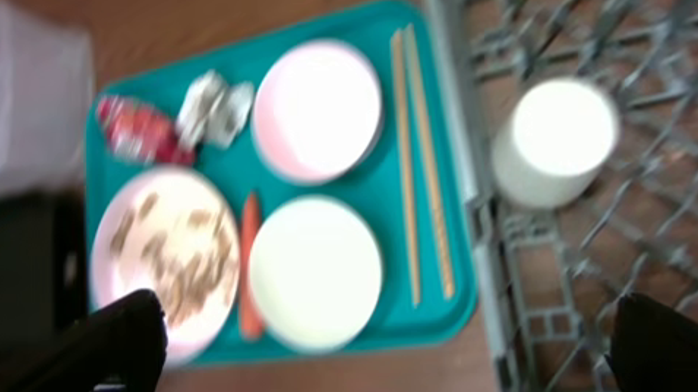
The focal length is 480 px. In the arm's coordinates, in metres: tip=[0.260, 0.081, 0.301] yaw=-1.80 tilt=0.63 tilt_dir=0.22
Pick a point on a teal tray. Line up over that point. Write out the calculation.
Teal tray: at (401, 326)
Spot straight below the gripper: (494, 241)
Error right in the picture ≈ -0.087 m
Error up in the picture ≈ -0.080 m
Picture right, in the arm's axes = (cos(yaw), sin(yaw)) = (cos(-1.80), sin(-1.80)) = (-0.227, -0.974)
Picture up, in the arm's axes = (-sin(yaw), cos(yaw)) = (0.974, -0.227)
Move = error right × picture right + error up × picture up = -0.087 × (-0.227, -0.974) + (-0.080) × (0.974, -0.227) = (-0.058, 0.103) m
Target = tip + move = (0.260, 0.081) + (-0.058, 0.103) = (0.202, 0.184) m
Length of the move = √((-0.058)² + 0.103²) = 0.118 m
Already lined up (within 0.02 m)? 0.118 ≥ 0.02, so no
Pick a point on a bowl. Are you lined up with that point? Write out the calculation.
Bowl: at (313, 262)
Spot straight below the gripper: (494, 241)
Error right in the picture ≈ -0.151 m
Error up in the picture ≈ -0.025 m
Picture right, in the arm's axes = (cos(yaw), sin(yaw)) = (cos(-1.80), sin(-1.80)) = (-0.227, -0.974)
Picture up, in the arm's axes = (-sin(yaw), cos(yaw)) = (0.974, -0.227)
Move = error right × picture right + error up × picture up = -0.151 × (-0.227, -0.974) + (-0.025) × (0.974, -0.227) = (0.010, 0.153) m
Target = tip + move = (0.260, 0.081) + (0.010, 0.153) = (0.270, 0.234) m
Length of the move = √(0.010² + 0.153²) = 0.153 m
Lined up (within 0.02 m)? 0.153 ≥ 0.02, so no
